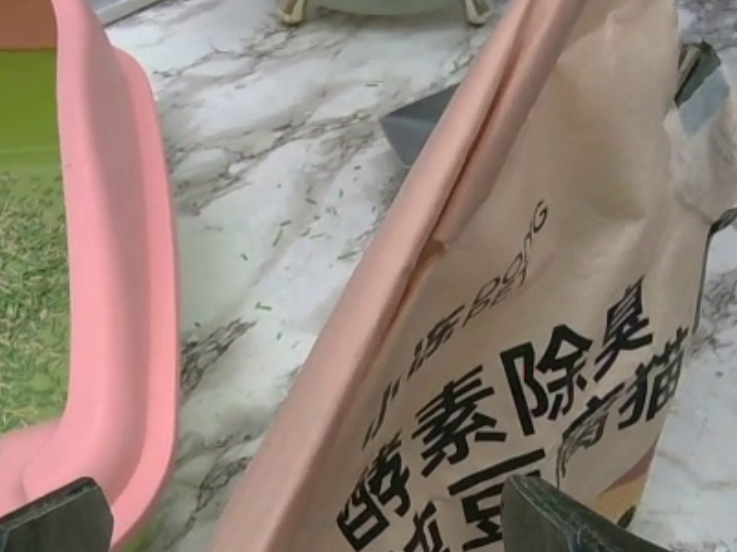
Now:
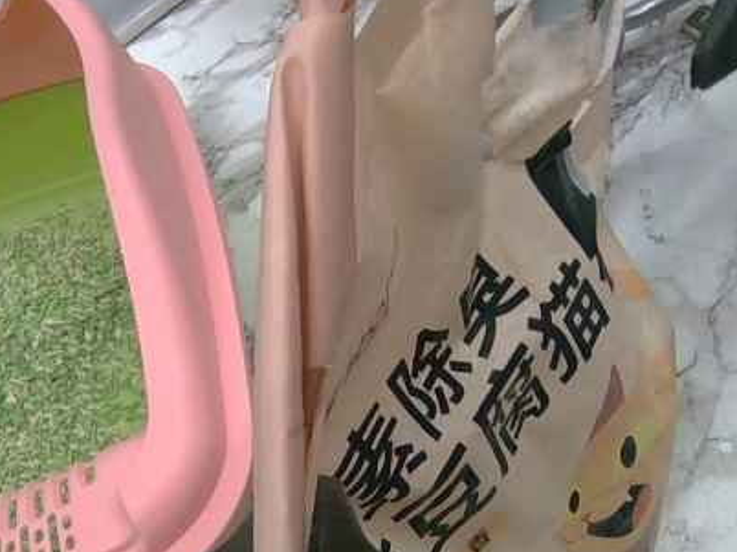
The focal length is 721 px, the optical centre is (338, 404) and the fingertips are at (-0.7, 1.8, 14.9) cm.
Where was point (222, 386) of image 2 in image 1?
[148, 385]
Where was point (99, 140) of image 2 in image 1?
[63, 112]
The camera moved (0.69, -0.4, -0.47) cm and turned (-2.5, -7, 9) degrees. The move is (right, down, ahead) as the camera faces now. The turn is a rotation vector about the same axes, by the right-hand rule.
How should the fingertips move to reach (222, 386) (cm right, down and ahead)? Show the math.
In image 1: (148, 385)
Lens distortion: small
With the camera's turn undone = (148, 385) rotated by (2.5, 7, -9) degrees = (236, 377)
Disparity in x = 236 - 222 = 14 px
Pixels from centre = 236 - 338 = -102 px
Depth = (focal length × move right - pixels from centre × move ahead) / disparity = (721 × 0.69 - (-102) × (-0.47)) / 14 = (497.49 - 47.94) / 14 = 449.55 / 14 = 32.1 cm
Right of the camera = (x - centre x) × depth / focal length = (222 - 338) × 32.1 / 721 = -5.2 cm
Down from the camera = (y - centre y) × depth / focal length = (386 - 404) × 32.1 / 721 = -0.8 cm
From the fingertips = (right, down, depth) - fingertips = (-5.2, -0.8, 32.1) - (-0.7, 1.8, 14.9) = (-4.5, -2.6, 17.2) cm
If I closed now, would that point be between the fingertips? no
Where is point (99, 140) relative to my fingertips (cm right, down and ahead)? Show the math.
In image 1: (63, 112)
Lens distortion: small, but the point shifts too little to triangulate reliably
Depth by eye ≈ 31.9 cm
Right of the camera ≈ -10.7 cm
Down from the camera ≈ -11.8 cm
From the fingertips = (right, down, depth) - fingertips = (-10.7, -11.8, 31.9) - (-0.7, 1.8, 14.9) = (-10.0, -13.6, 17.0) cm
If I closed now, would that point be between the fingertips? no
